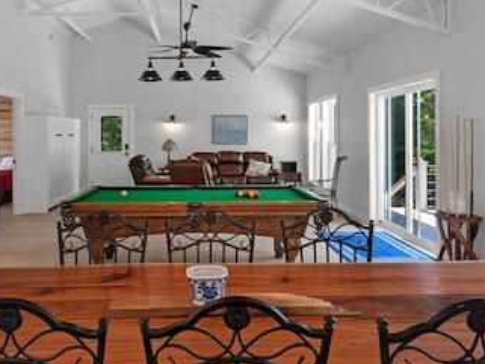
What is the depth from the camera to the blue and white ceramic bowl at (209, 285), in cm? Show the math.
Opposite edges: (185, 274), (228, 274)
True span across the view ≈ 15.1 cm
Span in pixels = 228 - 185 = 43 px
Focal length ≈ 480 px
Depth = focal length * true span / span in pixels = 480 * 15.1 / 43 = 168.6 cm
